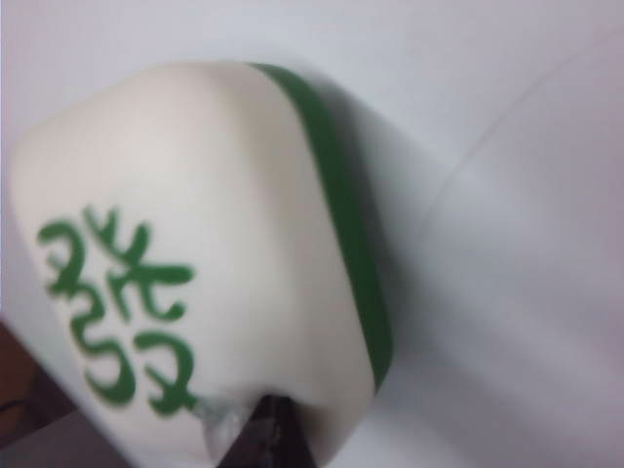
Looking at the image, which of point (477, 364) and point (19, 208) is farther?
point (477, 364)

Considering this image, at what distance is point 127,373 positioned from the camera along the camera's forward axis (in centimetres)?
10.9

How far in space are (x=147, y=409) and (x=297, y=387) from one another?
41 mm

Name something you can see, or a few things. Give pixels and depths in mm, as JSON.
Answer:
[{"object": "block", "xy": [205, 235], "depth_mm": 93}]

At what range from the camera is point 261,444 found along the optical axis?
0.267 ft

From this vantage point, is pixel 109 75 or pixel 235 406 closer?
pixel 235 406

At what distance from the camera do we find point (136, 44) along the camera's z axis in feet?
0.540

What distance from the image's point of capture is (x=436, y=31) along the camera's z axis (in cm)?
11.8

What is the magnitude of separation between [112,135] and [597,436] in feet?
0.482

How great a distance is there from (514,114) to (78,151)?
10.5 centimetres

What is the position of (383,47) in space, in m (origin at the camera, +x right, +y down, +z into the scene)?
(0.019, -0.052, 0.125)

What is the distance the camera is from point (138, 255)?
9.7 cm

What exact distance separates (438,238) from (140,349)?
8.5cm

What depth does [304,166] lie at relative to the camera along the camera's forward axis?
10.6cm

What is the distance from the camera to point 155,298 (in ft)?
0.322

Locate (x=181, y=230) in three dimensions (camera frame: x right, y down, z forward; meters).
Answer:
(-0.029, 0.000, 0.093)

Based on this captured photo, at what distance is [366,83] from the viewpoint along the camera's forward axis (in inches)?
5.09
